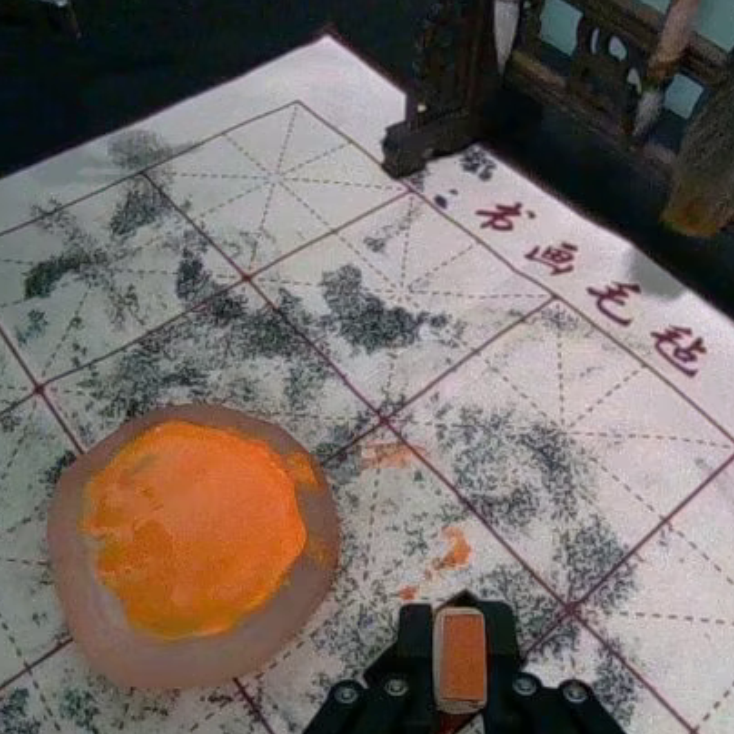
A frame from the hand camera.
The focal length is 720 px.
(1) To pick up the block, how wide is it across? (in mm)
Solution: Around 11mm.
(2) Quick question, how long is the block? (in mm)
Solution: Around 20mm.
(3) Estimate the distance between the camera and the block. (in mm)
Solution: Around 142mm.
